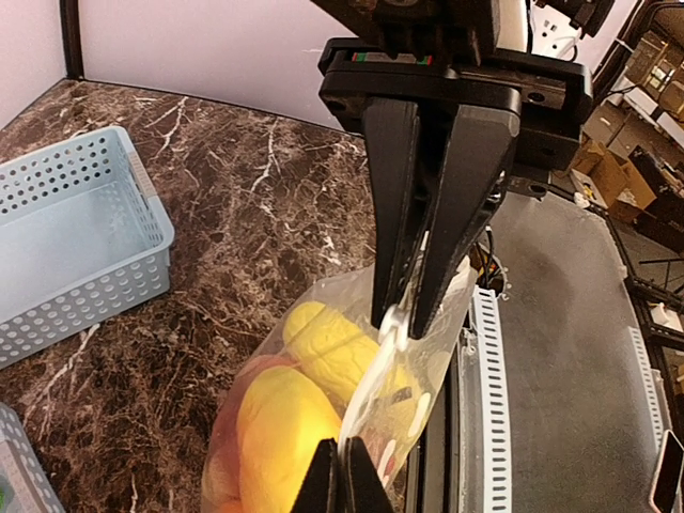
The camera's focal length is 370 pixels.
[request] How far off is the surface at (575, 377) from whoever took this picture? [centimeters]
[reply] Depth: 41.4 centimeters.
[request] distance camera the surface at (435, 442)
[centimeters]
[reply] 32.5 centimeters.
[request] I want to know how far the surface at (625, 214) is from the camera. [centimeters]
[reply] Estimated at 233.3 centimeters.
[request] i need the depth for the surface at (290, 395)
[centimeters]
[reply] It's 15.0 centimeters away.
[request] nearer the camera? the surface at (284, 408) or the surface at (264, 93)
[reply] The surface at (284, 408), I think.
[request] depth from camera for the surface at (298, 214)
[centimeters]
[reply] Maybe 46.6 centimeters.
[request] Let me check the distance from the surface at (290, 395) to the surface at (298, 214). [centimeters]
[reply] Approximately 33.7 centimeters.
